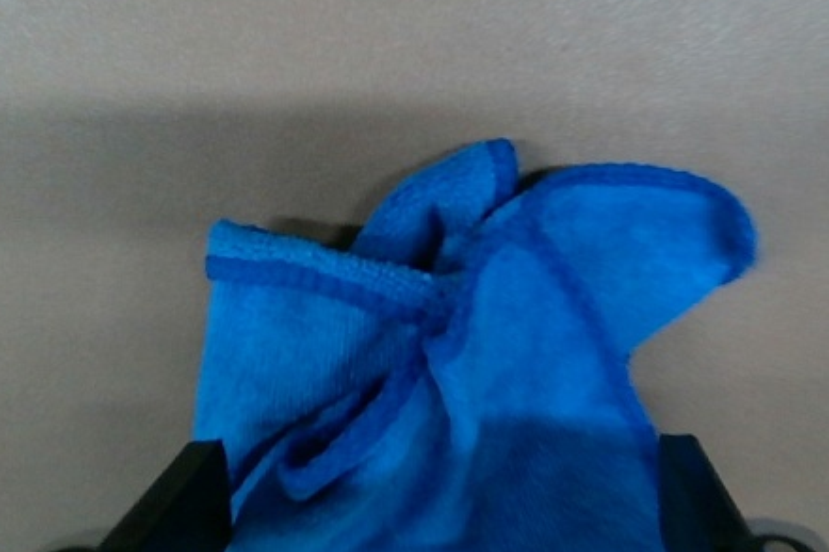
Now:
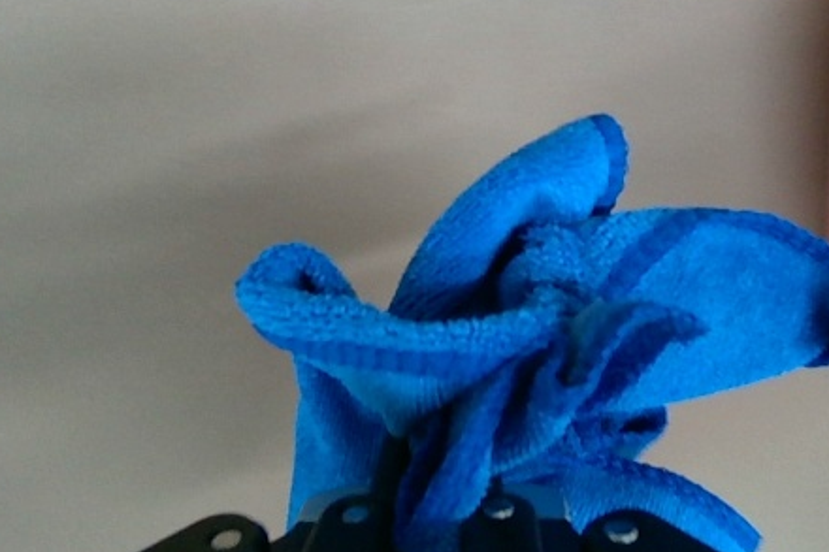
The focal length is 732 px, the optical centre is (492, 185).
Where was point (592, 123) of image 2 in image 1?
moved
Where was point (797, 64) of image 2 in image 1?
out of view
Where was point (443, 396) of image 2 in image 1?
moved
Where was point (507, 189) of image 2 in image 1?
moved
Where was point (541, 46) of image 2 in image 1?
out of view
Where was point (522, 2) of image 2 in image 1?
out of view
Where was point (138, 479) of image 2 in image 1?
out of view
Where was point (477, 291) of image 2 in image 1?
moved
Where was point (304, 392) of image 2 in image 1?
moved
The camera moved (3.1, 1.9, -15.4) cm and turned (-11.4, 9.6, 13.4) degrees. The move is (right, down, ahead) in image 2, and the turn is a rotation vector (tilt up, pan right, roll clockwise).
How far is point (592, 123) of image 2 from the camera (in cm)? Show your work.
Match in image 1: it moved, so can't triangulate
Depth by eye ≈ 15.1 cm
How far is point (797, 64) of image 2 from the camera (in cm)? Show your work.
Match in image 1: out of view, so can't triangulate
Depth by eye ≈ 36.8 cm
